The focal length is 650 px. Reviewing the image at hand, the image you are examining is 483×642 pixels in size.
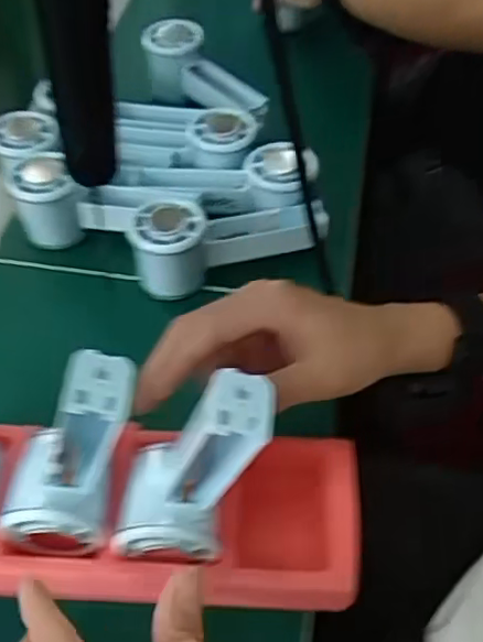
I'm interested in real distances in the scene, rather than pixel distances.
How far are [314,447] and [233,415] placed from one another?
0.139m

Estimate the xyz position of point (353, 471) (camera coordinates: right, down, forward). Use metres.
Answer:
(0.068, 0.092, 0.382)

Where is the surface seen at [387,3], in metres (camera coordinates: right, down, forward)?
(0.124, -0.263, 0.579)

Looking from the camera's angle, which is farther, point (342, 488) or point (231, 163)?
point (231, 163)

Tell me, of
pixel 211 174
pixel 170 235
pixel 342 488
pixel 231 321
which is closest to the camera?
pixel 231 321

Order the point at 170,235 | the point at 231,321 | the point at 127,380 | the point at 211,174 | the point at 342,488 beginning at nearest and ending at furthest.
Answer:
the point at 127,380 → the point at 231,321 → the point at 342,488 → the point at 170,235 → the point at 211,174

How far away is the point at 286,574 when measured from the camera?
13.49 inches

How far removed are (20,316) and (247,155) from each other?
24.0cm

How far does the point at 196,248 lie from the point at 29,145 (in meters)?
0.172

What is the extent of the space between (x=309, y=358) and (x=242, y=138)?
268 mm

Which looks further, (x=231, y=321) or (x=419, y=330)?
(x=419, y=330)

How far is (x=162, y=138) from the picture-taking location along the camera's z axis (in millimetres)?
593

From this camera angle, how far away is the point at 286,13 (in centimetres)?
70.3

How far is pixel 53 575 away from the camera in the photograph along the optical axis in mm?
343

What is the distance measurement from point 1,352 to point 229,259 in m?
0.231

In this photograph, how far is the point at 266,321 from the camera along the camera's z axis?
35.1 cm

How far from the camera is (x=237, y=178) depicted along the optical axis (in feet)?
1.809

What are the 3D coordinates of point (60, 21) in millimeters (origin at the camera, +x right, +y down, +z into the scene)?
(-92, -151, 353)

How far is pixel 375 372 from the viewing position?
14.61 inches

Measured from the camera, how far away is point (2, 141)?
0.560m

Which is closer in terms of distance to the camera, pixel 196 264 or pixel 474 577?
pixel 474 577

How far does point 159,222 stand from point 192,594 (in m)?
0.293

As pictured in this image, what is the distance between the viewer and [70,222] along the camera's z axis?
0.541 metres
